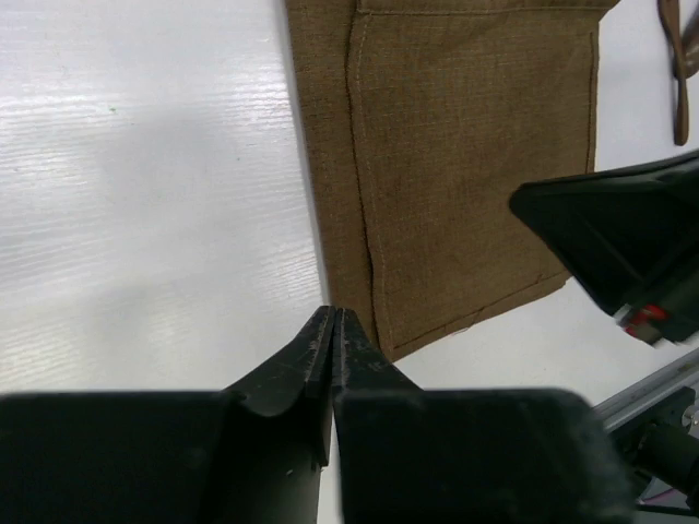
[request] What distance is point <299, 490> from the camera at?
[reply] About 6.8 cm from the camera.
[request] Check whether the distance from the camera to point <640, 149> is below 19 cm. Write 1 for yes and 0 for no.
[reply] 0
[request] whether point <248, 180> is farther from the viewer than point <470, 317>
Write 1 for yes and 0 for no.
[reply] 0
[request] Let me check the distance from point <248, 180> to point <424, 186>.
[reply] Just about 11.9 cm.
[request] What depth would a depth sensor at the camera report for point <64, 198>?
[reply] About 20.2 cm.
